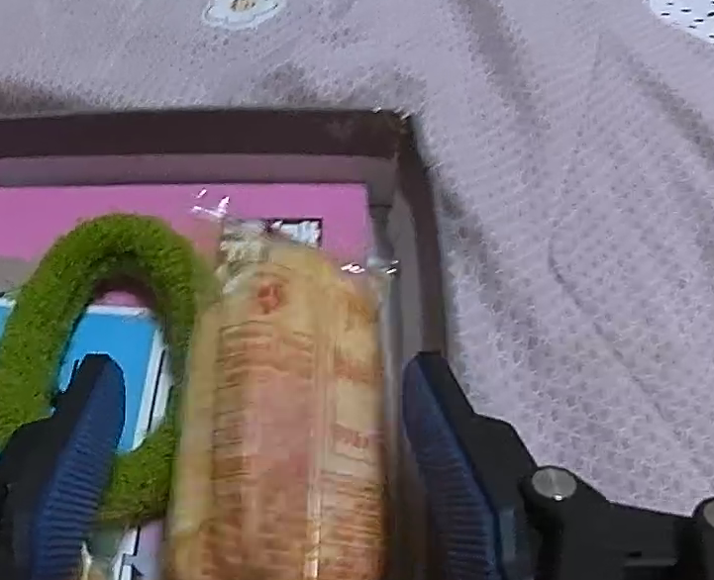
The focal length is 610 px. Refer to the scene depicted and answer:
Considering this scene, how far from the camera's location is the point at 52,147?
0.20 m

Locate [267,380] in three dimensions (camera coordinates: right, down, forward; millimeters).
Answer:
(-18, 19, 126)

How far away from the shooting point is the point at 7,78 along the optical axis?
24.9 cm

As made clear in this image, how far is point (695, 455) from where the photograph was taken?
136 mm

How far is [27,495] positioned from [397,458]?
86 millimetres

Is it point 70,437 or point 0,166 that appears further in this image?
point 0,166

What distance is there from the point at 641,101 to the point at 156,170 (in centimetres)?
17.7

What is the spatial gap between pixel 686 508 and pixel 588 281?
0.232ft

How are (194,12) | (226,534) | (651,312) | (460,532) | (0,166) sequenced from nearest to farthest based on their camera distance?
1. (460,532)
2. (226,534)
3. (651,312)
4. (0,166)
5. (194,12)

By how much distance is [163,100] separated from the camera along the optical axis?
22.8 centimetres

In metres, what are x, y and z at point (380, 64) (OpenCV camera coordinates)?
(0.010, -0.086, 0.224)

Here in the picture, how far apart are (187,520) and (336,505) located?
1.20 inches

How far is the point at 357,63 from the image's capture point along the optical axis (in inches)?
8.88

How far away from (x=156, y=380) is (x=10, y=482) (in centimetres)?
8.4

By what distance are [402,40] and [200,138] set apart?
9.5cm

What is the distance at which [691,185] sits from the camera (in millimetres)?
183

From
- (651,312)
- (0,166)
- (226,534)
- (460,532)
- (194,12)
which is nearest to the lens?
(460,532)

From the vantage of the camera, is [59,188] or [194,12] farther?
[194,12]

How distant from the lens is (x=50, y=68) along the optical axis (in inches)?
9.84

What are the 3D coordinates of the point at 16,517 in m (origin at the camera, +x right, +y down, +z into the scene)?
(-0.046, 0.034, 0.073)

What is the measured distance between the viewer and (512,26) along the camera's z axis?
225 mm

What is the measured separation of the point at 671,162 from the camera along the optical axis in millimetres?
188

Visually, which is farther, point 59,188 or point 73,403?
point 59,188
